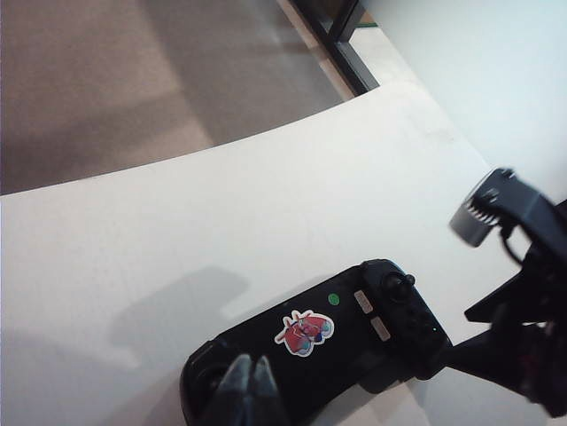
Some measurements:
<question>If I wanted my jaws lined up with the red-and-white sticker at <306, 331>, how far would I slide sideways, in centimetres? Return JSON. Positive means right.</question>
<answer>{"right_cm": 1.9}</answer>
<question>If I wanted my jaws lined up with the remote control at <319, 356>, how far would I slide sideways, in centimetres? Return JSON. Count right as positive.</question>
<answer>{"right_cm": 2.9}</answer>
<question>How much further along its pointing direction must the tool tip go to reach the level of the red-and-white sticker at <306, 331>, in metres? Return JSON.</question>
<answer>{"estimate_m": 0.165}</answer>
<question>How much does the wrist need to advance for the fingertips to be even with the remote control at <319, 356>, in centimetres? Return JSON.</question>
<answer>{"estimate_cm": 15.1}</answer>
